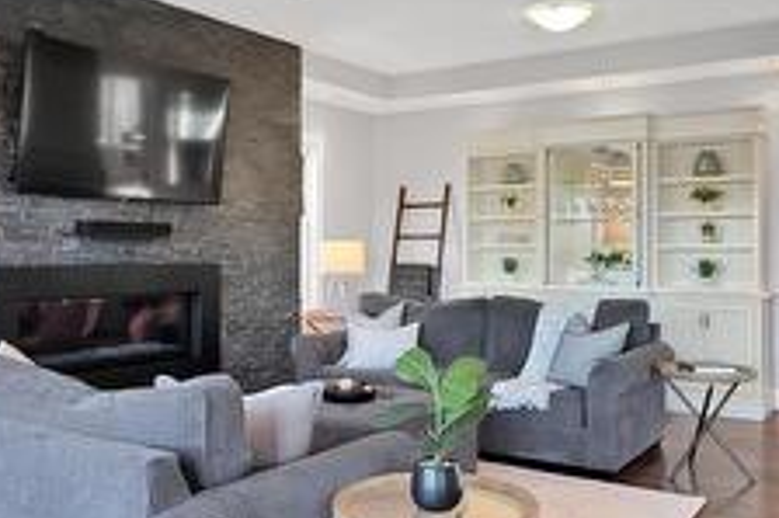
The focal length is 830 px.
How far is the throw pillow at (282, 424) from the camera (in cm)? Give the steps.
Opposite edges: (283, 384), (283, 464)
Physical size ≈ 22.3 cm
Size in the image = 464 − 384 = 80 px
Depth = focal length × physical size / size in the image = 830 × 22.3 / 80 = 231.4 cm
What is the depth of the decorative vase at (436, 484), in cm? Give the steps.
Opposite edges: (434, 456), (434, 513)
Physical size ≈ 14.0 cm
Size in the image = 513 − 456 = 57 px
Depth = focal length × physical size / size in the image = 830 × 14.0 / 57 = 203.9 cm
